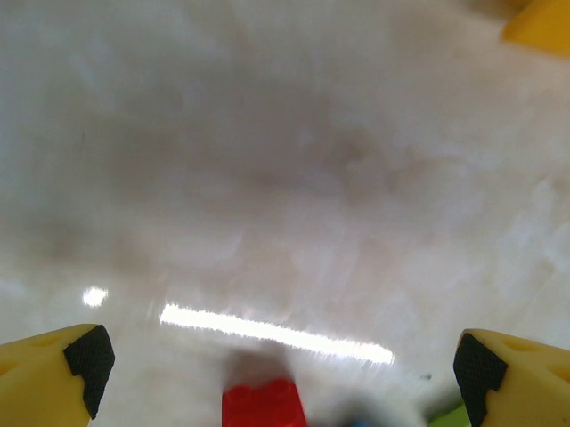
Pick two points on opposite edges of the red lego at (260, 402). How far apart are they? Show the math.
True size ≈ 3.1 cm
Edge pixels: (222, 402), (300, 402)
Apparent size = 300 - 222 = 78 px
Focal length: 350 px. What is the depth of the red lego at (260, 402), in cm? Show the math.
Depth = focal length * true size / apparent size = 350 * 3.1 / 78 = 13.9 cm
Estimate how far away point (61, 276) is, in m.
0.13
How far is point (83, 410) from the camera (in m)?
0.08
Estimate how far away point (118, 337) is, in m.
0.13
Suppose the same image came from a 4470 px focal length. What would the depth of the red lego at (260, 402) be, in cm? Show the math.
Depth = focal length * true size / apparent size = 4470 * 3.1 / 78 = 177.7 cm
